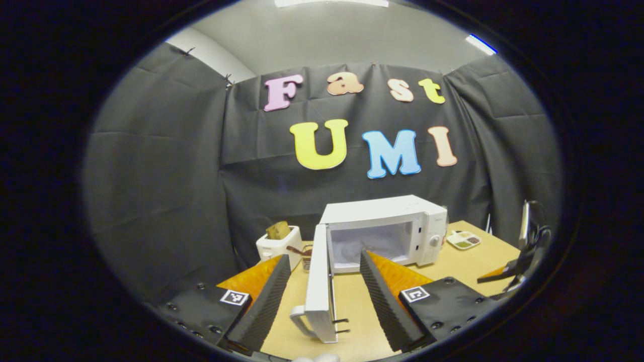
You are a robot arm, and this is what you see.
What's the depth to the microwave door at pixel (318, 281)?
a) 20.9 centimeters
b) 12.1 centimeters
a) 20.9 centimeters
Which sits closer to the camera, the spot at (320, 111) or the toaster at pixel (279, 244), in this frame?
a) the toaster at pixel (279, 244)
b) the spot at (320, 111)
a) the toaster at pixel (279, 244)
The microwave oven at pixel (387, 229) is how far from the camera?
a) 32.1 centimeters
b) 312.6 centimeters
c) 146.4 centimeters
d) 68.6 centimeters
d) 68.6 centimeters
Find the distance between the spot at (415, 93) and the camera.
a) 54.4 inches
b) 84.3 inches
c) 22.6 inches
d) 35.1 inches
d) 35.1 inches
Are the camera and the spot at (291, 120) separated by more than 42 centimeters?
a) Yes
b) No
a) Yes
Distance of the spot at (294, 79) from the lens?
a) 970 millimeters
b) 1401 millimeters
a) 970 millimeters
